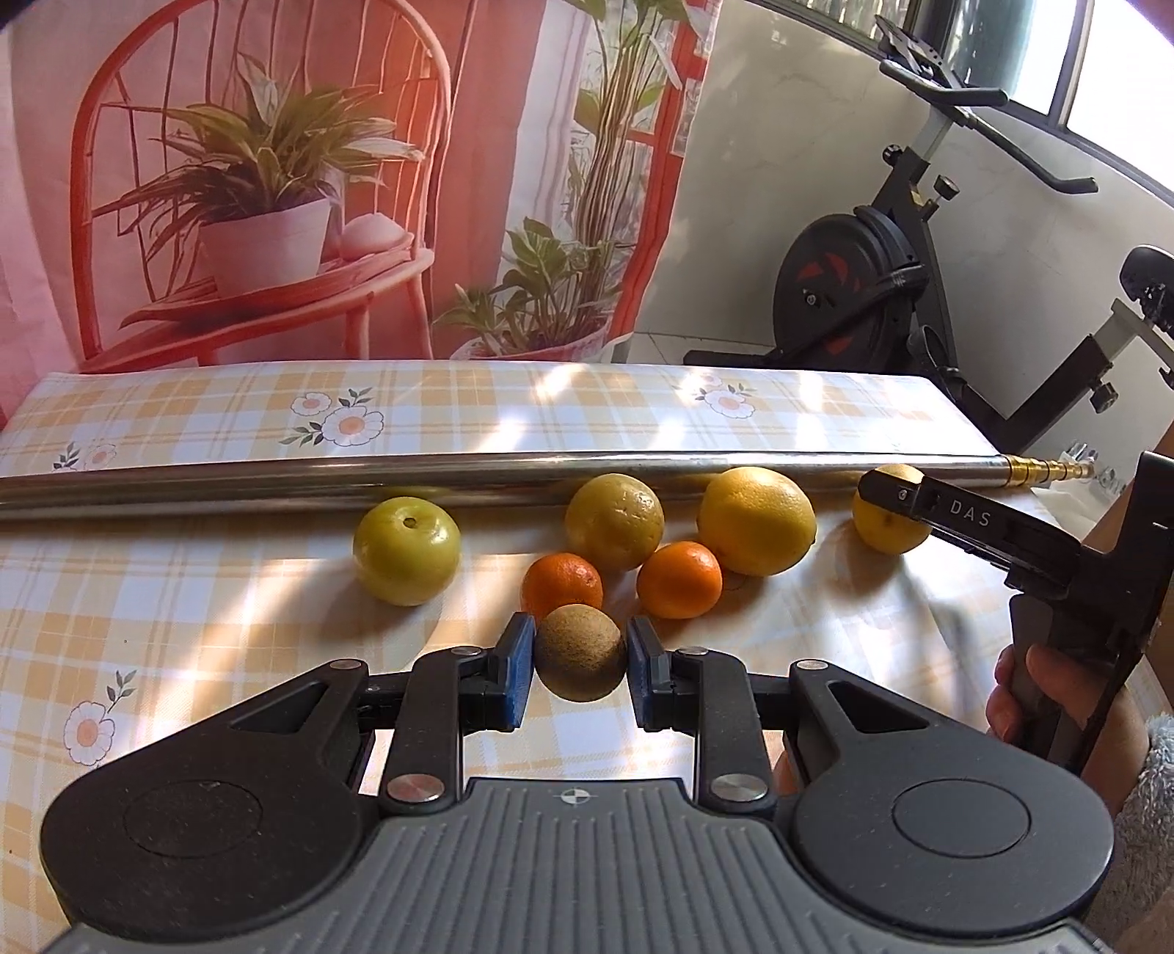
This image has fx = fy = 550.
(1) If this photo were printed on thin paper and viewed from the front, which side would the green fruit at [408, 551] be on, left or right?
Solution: left
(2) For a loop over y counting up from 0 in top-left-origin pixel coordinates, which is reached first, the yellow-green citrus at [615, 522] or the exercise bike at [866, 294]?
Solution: the exercise bike
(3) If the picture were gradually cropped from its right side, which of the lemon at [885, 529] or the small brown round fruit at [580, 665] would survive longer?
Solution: the small brown round fruit
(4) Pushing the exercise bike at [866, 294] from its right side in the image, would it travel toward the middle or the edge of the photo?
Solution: the middle
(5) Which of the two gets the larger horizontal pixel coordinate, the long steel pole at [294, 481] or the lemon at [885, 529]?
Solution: the lemon
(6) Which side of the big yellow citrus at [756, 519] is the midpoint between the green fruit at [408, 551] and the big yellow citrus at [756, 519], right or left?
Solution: left
